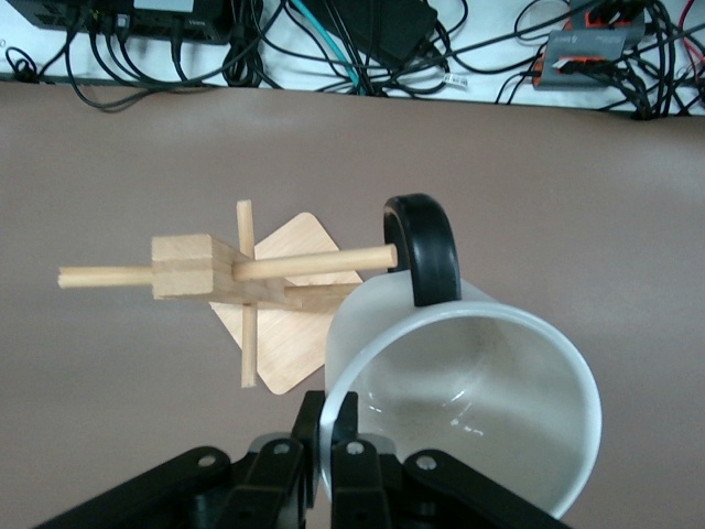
What is the Euclidean distance between the rack peg at pixel (320,262) and the cup at pixel (474,386)? I need it in cm. Tell me briefly. Answer: Estimated: 9.9 centimeters.
the camera and the cup at pixel (474,386) more than 50 centimeters apart? (yes/no) Answer: No
How far does the rack peg at pixel (320,262) lie from the point of view of this shot? I need it in cm. Tell me briefly. Answer: I'd say 19.4 centimeters.
checking depth order, pixel (274,359) or pixel (453,310) nearer the camera? Tell me briefly. Answer: It's pixel (453,310).
How far back from the lens is pixel (610,314)? I need it in cm. Tell me briefly. Answer: About 51.3 centimeters from the camera.
Estimate depth: pixel (684,365). I need it in cm. Tell me briefly. Answer: Close to 50.6 centimeters.
From pixel (665,322), how far is pixel (57,84)? I need it in cm. Tell me briefly. Answer: Straight line: 81.6 centimeters.
